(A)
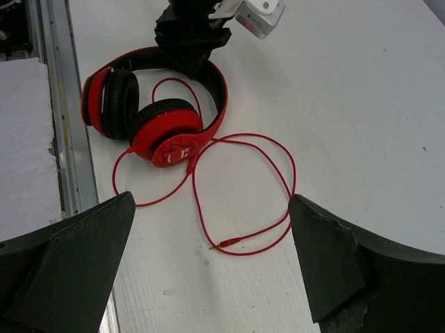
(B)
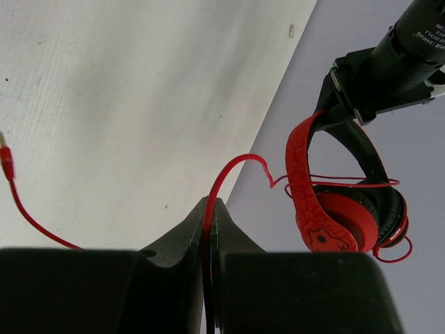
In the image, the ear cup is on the right.
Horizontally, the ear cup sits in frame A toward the left.
